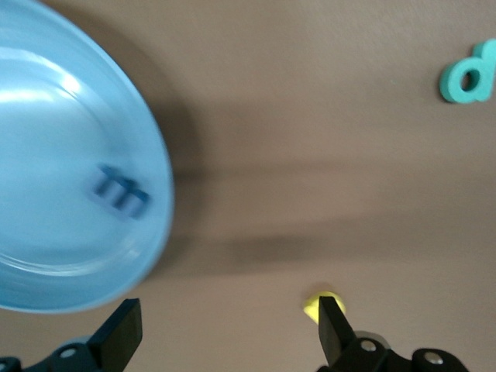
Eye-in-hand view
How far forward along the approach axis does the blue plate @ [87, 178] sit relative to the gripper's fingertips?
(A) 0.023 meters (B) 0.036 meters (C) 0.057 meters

(B)

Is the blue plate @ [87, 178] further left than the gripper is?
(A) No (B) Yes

(B)

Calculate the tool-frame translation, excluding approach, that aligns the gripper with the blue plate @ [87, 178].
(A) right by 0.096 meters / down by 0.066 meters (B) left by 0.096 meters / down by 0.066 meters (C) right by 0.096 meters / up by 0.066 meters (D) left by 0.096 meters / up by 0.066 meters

(D)

